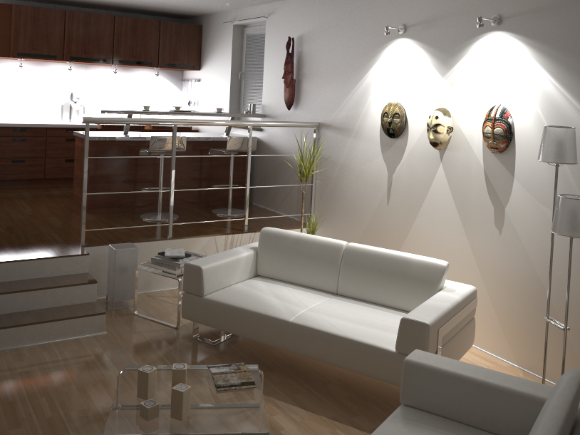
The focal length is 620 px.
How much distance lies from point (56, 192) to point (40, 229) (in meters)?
1.96

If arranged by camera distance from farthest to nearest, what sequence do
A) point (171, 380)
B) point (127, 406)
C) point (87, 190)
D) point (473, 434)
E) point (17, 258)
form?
point (87, 190)
point (17, 258)
point (171, 380)
point (127, 406)
point (473, 434)

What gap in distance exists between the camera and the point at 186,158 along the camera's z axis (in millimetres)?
6891

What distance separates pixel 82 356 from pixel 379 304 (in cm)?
197

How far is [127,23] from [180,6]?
82 centimetres

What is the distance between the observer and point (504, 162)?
435 centimetres

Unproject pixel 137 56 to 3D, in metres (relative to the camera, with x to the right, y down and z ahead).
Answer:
(-2.02, -2.11, 8.03)

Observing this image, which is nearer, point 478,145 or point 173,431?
point 173,431

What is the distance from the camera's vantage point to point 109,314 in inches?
197

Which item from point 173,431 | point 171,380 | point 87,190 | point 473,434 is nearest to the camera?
point 473,434

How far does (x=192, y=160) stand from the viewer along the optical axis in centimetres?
693

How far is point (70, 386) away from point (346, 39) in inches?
146

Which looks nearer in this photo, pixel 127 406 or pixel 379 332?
pixel 127 406

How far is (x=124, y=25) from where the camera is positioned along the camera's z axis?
785 cm

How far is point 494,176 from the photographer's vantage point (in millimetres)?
4440

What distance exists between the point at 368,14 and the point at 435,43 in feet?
2.95

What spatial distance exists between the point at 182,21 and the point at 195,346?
19.2 ft

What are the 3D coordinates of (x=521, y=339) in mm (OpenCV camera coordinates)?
(1558, 802, 4398)

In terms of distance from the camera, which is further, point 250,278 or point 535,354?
point 250,278

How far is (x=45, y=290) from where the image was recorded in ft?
15.1

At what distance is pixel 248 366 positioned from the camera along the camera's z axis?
12.0 ft

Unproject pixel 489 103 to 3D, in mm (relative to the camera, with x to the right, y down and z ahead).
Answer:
(1435, -815, 4404)

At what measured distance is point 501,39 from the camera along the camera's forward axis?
4256 millimetres
